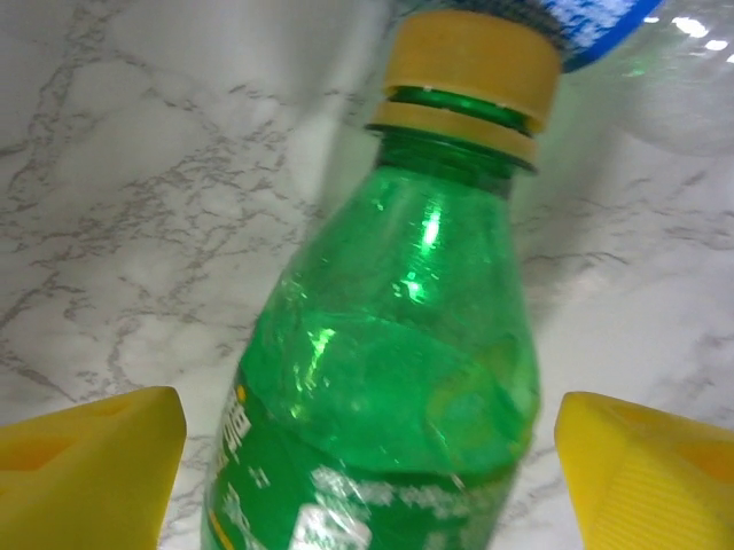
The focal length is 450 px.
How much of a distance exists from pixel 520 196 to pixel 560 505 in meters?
0.102

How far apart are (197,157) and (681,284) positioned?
136 mm

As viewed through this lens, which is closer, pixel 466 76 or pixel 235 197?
pixel 466 76

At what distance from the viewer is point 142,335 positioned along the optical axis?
0.117 m

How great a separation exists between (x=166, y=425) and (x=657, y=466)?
8.5 cm

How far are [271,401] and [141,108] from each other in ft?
0.253

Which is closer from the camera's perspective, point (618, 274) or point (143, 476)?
point (143, 476)

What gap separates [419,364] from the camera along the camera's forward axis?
0.065 meters

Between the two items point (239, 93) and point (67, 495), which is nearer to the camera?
point (67, 495)

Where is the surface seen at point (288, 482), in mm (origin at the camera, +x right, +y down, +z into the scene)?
(-11, 31, 66)

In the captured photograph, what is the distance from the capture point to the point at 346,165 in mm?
111

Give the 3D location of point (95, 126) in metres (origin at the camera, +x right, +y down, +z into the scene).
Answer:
(-0.063, -0.034, 0.103)

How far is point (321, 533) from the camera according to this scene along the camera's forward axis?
2.57 inches

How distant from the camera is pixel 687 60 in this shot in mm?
112

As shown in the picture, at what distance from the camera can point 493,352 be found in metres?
0.070

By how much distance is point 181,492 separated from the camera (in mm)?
130

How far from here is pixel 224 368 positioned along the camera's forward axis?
0.399 feet

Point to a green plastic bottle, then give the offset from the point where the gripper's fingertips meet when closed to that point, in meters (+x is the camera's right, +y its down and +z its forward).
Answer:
(391, 378), offset (0.003, -0.014, -0.031)
